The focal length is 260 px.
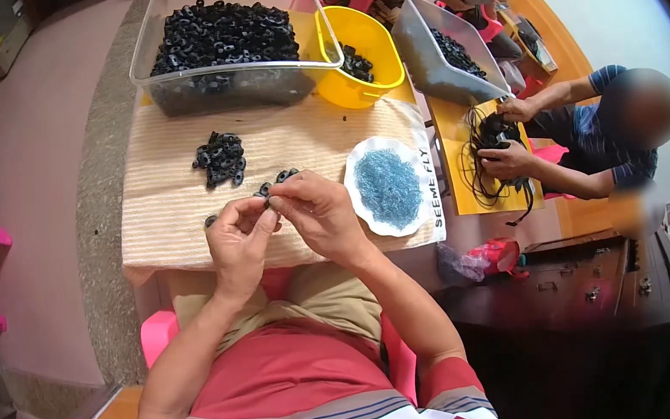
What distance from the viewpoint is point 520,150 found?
53.9 cm

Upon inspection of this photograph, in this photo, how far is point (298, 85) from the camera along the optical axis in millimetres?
418

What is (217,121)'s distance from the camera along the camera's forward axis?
396 mm

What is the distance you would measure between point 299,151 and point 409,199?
21.3 centimetres

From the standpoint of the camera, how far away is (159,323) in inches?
12.61

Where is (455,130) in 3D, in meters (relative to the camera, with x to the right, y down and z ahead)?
(0.363, -0.237, 0.703)

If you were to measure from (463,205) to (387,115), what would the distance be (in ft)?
0.910

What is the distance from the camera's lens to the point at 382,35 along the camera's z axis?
1.542 ft

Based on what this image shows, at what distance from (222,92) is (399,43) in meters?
0.512

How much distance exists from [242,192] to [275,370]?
0.261m

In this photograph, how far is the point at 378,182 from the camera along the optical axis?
0.449 meters

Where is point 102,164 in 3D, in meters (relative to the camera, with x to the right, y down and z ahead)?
(-0.868, -0.181, 0.686)

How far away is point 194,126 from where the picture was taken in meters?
0.378

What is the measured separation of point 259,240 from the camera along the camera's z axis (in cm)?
29.1

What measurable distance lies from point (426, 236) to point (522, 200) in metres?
0.511

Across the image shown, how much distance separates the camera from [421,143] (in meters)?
0.556

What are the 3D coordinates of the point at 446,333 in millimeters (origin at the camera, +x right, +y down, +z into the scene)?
(163, 175, 325)

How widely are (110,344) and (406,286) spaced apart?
3.144 ft
